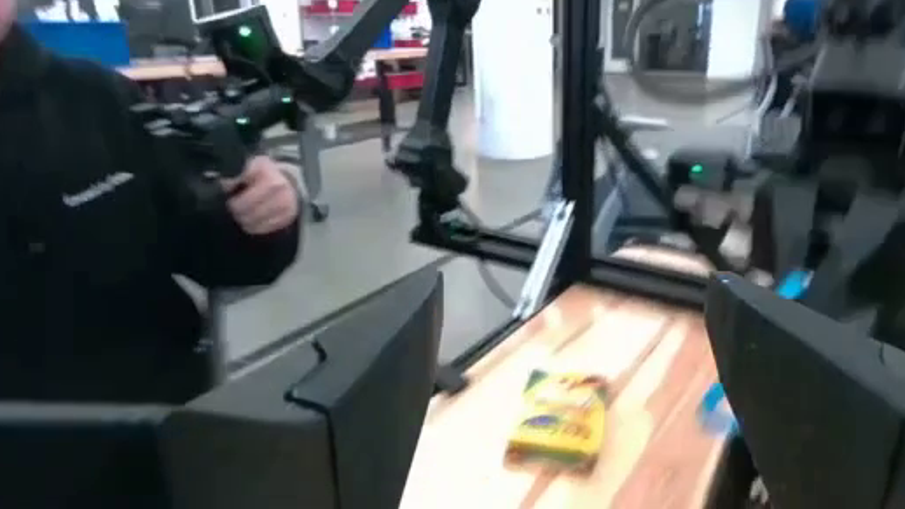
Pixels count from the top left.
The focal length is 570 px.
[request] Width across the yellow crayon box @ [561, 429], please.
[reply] A gripper closing on the yellow crayon box @ [561, 429] needs an opening of about 67 millimeters.
